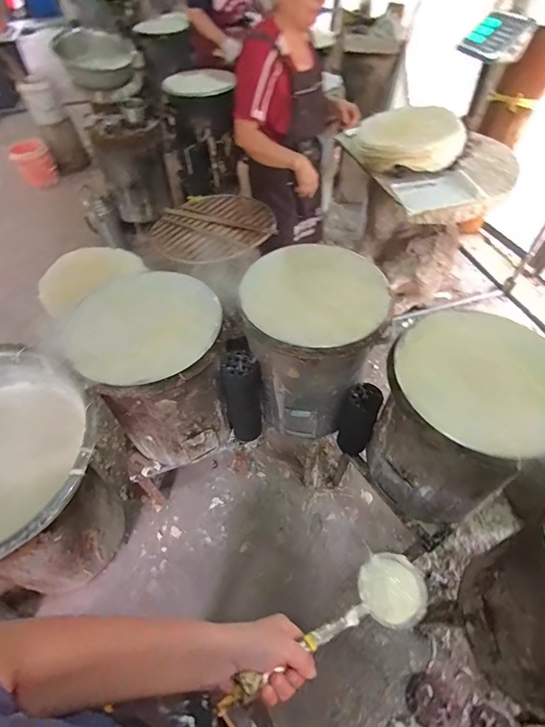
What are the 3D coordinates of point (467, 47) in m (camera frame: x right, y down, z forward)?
(0.775, -1.254, 1.538)

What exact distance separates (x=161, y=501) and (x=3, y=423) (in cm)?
66.2

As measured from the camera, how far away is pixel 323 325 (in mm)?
1062

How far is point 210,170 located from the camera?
240.2 centimetres

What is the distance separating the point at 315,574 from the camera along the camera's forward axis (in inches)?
53.07

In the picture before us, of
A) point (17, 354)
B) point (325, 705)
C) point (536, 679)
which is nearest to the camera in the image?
point (536, 679)

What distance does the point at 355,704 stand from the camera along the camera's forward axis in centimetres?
116.5

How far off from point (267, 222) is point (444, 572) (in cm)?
135.3

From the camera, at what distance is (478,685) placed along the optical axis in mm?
1172

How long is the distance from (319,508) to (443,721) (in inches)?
26.92

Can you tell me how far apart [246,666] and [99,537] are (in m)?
1.021

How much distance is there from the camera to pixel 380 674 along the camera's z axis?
3.934 ft

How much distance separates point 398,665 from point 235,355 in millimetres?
1087

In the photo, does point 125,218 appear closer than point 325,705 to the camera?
No

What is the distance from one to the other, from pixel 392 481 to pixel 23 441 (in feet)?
3.514

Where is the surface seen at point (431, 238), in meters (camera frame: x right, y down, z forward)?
(0.715, -0.561, 1.738)

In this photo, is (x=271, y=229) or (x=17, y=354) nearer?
(x=17, y=354)

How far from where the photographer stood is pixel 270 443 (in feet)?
5.468

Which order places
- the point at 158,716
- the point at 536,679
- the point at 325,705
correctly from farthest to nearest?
the point at 325,705, the point at 536,679, the point at 158,716

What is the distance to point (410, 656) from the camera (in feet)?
3.982

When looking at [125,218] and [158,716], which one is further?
[125,218]

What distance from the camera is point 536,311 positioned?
7.147 ft

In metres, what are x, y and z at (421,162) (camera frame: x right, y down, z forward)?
(0.590, -0.796, 1.535)
